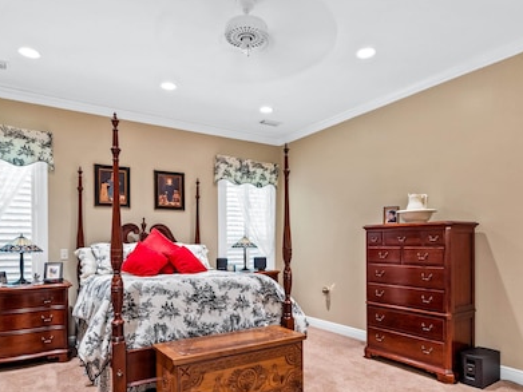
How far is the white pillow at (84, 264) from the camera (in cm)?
421.5
